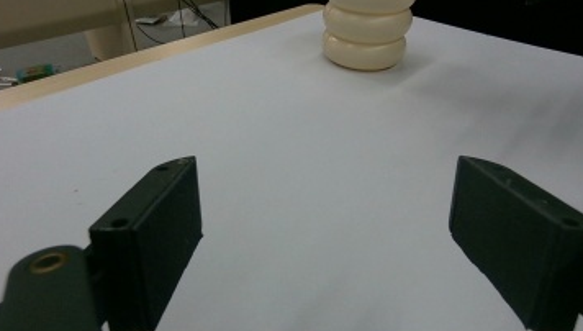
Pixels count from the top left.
* **pixel (436, 153) distance to camera:** 11.8in
* **more remote of pixel (94, 213) and pixel (120, 105):** pixel (120, 105)
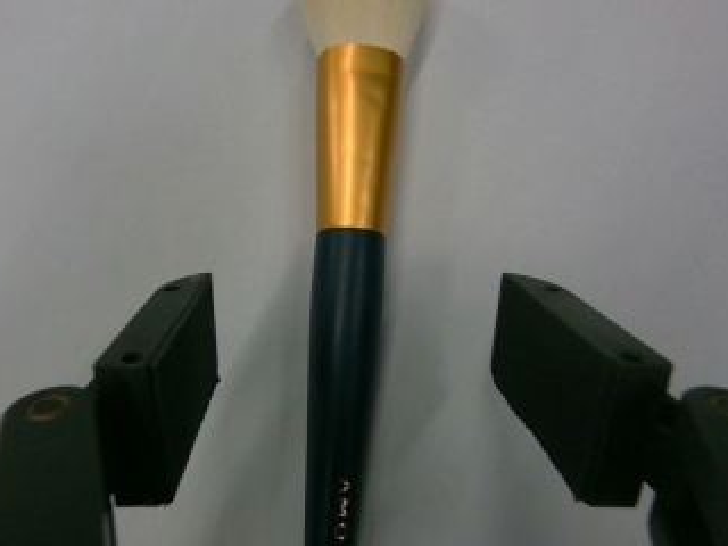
* **pixel (649, 42) distance to camera:** 5.6in
* **more remote of pixel (201, 78) and pixel (638, 394):** pixel (201, 78)
